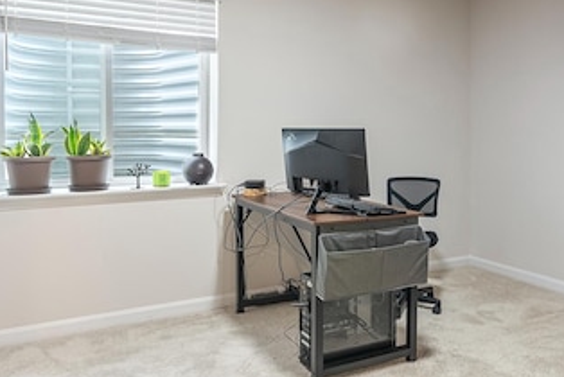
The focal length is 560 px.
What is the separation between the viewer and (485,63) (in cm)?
461

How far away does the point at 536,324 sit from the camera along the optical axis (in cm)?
344

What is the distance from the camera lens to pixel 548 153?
4.06 metres

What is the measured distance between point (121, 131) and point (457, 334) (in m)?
2.49

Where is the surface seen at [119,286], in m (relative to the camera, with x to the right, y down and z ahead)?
(-0.98, 0.59, 3.77)

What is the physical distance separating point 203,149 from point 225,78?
0.52m

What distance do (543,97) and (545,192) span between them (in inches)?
29.2

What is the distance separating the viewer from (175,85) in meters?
3.91

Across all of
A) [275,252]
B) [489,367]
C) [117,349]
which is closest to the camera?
[489,367]

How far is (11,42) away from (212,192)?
149 centimetres

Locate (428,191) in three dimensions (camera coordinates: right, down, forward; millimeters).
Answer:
(1121, 19, 4174)

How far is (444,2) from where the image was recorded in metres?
4.61

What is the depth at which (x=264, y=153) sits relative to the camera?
4.08m

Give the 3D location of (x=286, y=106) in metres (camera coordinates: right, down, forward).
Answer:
(0.05, -0.61, 4.12)

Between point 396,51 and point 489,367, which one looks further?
point 396,51

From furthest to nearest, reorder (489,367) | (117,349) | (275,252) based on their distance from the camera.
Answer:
(275,252) > (117,349) > (489,367)

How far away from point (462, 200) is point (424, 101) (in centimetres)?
96

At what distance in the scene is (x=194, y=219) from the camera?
12.8 feet

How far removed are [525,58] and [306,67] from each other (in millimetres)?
1769

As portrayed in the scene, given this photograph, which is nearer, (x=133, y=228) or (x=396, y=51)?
(x=133, y=228)

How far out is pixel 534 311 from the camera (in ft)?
12.0

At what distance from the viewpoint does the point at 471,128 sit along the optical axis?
483 centimetres

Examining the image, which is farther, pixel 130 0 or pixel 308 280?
pixel 130 0
